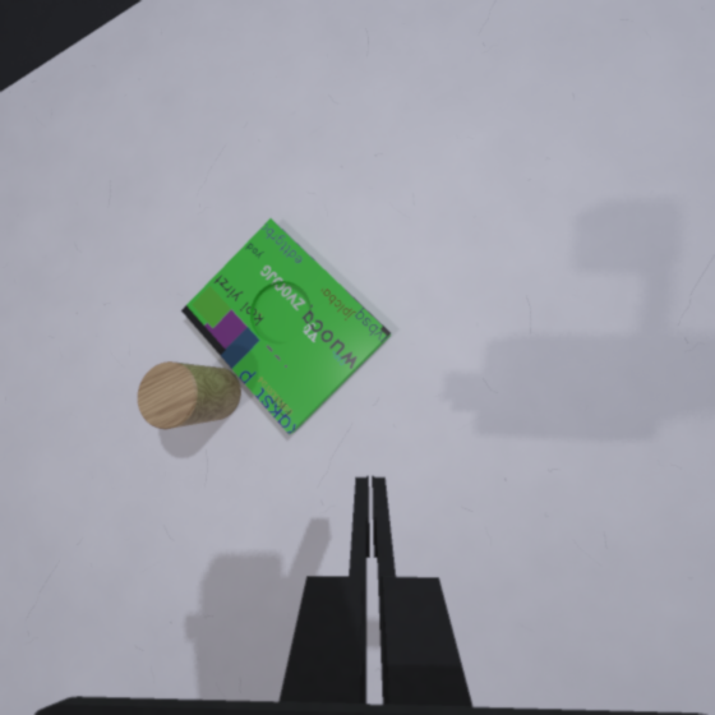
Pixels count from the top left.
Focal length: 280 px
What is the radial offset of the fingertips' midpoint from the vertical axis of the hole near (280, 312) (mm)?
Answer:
134
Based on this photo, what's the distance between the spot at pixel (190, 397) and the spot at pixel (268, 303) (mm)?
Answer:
95
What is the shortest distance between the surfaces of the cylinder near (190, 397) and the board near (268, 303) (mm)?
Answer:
5
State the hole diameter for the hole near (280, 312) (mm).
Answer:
52
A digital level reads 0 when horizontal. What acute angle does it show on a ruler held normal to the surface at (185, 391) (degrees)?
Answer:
90
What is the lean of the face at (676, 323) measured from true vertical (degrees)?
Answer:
90
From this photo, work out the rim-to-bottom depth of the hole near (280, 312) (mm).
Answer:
5
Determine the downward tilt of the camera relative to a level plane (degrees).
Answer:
80
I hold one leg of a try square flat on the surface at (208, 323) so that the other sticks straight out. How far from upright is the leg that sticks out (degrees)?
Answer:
0
